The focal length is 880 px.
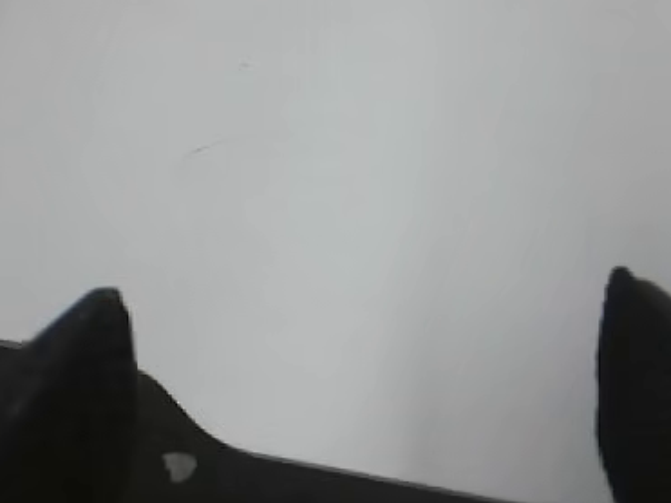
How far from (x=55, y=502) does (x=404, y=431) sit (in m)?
0.26

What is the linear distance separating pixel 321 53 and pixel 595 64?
0.417 ft

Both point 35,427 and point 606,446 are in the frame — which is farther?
point 606,446

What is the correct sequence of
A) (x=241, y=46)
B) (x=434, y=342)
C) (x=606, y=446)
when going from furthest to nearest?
(x=241, y=46) → (x=434, y=342) → (x=606, y=446)

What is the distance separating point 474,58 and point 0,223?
22.4 centimetres

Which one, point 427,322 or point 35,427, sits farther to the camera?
point 427,322

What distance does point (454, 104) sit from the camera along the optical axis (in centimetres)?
39.4

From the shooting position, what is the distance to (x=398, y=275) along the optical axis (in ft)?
1.22

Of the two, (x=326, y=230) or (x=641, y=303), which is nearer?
(x=641, y=303)

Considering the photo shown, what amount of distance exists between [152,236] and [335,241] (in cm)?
8.0

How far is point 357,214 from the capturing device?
382mm

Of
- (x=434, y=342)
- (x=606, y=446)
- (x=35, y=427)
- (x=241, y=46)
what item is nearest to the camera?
(x=35, y=427)

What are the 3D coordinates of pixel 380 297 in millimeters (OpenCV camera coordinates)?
(19, 19, 368)

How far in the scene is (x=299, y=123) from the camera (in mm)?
400

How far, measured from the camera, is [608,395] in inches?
4.63

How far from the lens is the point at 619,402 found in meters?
0.11

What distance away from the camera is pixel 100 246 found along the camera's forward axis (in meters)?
0.39

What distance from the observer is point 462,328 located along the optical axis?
1.182 feet

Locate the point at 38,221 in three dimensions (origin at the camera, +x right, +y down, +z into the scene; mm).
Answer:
(-130, -14, 398)

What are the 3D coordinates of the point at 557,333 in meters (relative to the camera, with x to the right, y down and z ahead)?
(0.088, 0.032, 0.355)

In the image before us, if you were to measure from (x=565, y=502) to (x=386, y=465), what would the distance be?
0.219ft

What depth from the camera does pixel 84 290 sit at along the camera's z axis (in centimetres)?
38.4

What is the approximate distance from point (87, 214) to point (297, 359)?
0.378 feet
